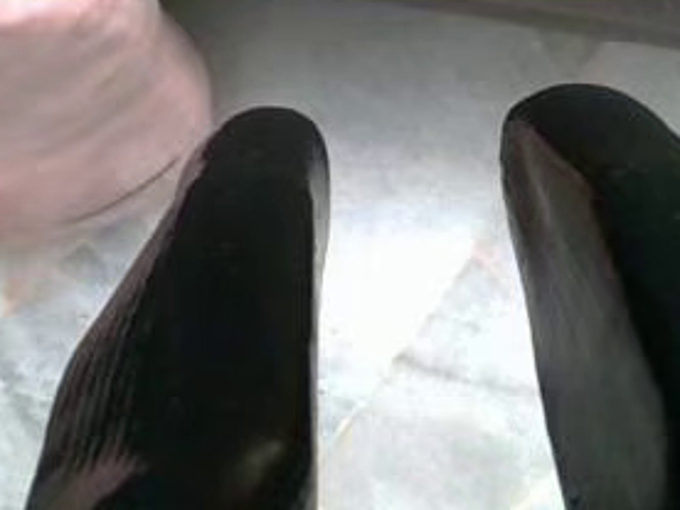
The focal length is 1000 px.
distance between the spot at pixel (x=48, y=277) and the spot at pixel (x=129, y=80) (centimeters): 28.4
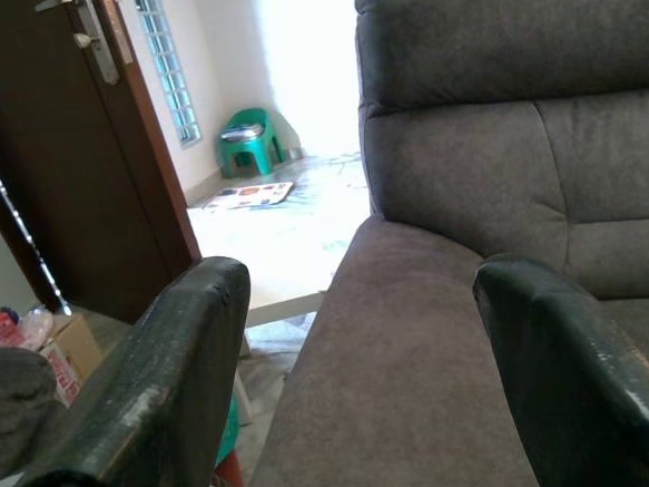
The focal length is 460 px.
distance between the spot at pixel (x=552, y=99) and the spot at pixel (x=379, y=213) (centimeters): 33.2
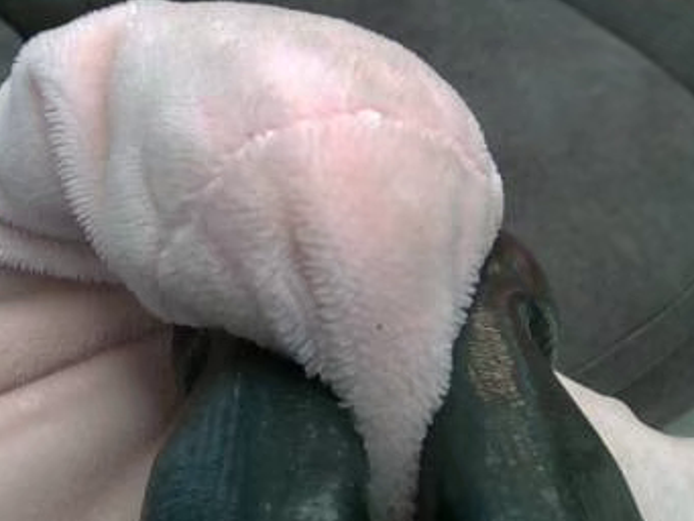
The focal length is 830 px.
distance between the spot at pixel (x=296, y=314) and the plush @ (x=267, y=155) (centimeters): 1.2
